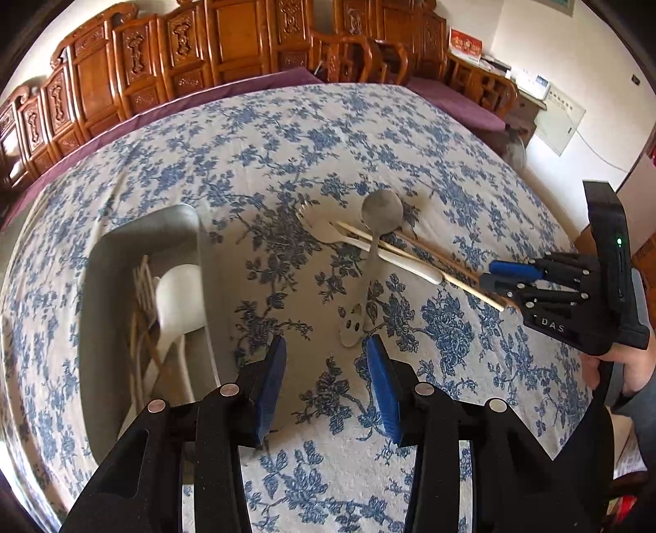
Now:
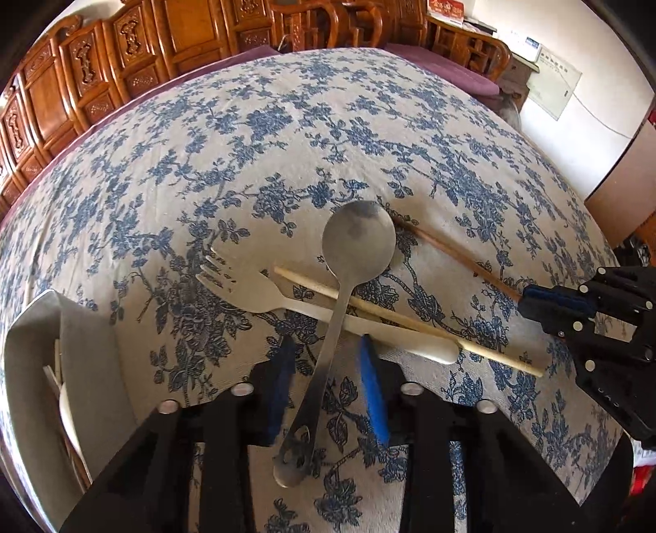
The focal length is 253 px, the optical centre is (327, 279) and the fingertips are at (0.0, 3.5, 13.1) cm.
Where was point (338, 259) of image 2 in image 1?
[372, 219]
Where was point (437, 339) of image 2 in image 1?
[429, 268]
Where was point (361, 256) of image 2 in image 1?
[384, 217]
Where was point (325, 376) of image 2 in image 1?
[367, 279]
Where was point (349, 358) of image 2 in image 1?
[379, 271]
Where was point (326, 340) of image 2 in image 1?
[367, 260]
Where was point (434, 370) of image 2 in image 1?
[427, 286]
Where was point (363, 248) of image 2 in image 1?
[385, 212]
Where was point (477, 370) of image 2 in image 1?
[455, 292]
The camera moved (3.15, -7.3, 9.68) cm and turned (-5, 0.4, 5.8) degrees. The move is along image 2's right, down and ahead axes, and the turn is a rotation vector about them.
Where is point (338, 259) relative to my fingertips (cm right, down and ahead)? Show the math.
Same point in image 1: (372, 219)
Lens distortion: small
Without the rotation = (372, 219) rotated by (5, -0.4, -5.8) degrees = (364, 191)
Disparity in y = 191 - 259 = -68 px
Pixels from centre = 191 - 279 = -88 px
Depth = (focal length · move down - pixels from centre · move ahead) / disparity = (253 · (-7.3) - (-88) · 9.68) / (-68) = (-1846.9 - (-851.84)) / (-68) = -995.06 / (-68) = 14.6 cm
Right of the camera = (x - centre x) · depth / focal length = (338 - 327) · 14.6 / 253 = 0.6 cm
Down from the camera = (y - centre y) · depth / focal length = (259 - 279) · 14.6 / 253 = -1.2 cm
From the fingertips = (right, down, depth) - fingertips = (0.6, -1.2, 14.6) - (0.0, 3.5, 13.1) = (0.6, -4.7, 1.5) cm
Between the fingers? no
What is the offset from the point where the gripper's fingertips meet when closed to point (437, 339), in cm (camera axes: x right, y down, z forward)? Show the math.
Same point in image 1: (429, 268)
Lens distortion: too large to triangulate
Estimated depth ≈ 12.7 cm
Right of the camera ≈ 6.0 cm
Down from the camera ≈ 3.3 cm
From the fingertips = (right, down, depth) - fingertips = (6.0, 3.3, 12.7) - (0.0, 3.5, 13.1) = (6.0, -0.2, -0.4) cm
Between the fingers? no
